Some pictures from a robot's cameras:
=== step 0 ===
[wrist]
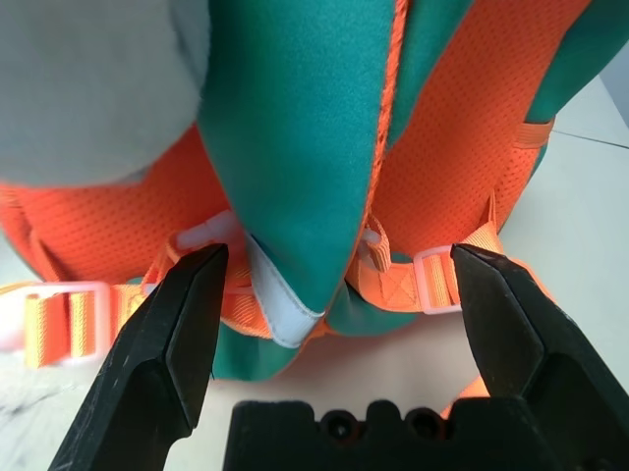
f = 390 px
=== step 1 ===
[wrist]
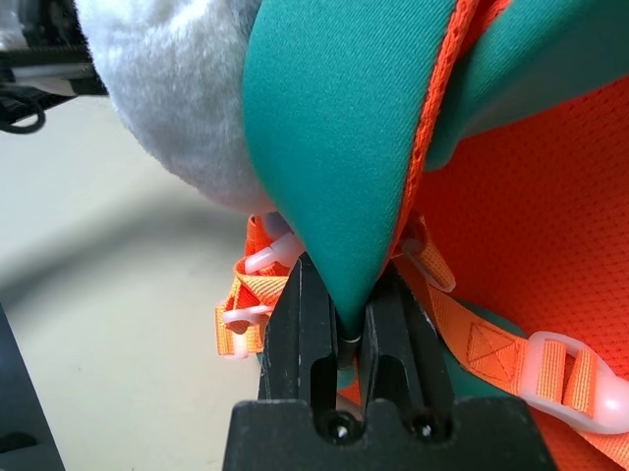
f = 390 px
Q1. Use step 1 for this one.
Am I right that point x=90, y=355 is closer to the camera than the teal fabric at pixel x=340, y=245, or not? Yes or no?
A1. No.

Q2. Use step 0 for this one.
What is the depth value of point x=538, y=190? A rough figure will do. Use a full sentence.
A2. Looking through the camera, point x=538, y=190 is about 0.35 m away.

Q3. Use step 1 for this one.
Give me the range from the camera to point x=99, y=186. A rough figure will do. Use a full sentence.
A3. Measured from the camera, point x=99, y=186 is 0.49 m away.

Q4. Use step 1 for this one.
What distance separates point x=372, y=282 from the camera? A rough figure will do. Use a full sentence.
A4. The range from the camera to point x=372, y=282 is 0.09 m.

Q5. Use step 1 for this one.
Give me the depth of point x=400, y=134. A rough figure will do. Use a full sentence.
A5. The scene depth at point x=400, y=134 is 0.07 m.

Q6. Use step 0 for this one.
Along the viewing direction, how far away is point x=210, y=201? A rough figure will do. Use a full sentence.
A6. The distance between the lens and point x=210, y=201 is 0.13 m.

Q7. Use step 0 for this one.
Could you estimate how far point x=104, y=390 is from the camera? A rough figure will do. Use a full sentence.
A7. Point x=104, y=390 lies at roughly 0.07 m from the camera.

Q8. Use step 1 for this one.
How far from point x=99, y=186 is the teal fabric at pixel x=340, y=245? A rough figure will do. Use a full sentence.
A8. distance from the teal fabric at pixel x=340, y=245 to point x=99, y=186 is roughly 0.49 m

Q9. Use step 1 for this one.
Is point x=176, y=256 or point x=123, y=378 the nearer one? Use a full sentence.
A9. When point x=176, y=256 and point x=123, y=378 are compared by distance to the camera, the closer is point x=123, y=378.

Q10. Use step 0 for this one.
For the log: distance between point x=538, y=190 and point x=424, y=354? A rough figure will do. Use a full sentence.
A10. Measured in 3D, the distance from point x=538, y=190 to point x=424, y=354 is 0.22 m.

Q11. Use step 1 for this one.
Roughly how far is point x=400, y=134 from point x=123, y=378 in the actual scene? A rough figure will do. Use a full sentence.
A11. distance from point x=400, y=134 to point x=123, y=378 is roughly 0.29 m

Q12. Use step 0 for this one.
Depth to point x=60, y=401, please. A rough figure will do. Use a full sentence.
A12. Point x=60, y=401 has a depth from the camera of 0.18 m.

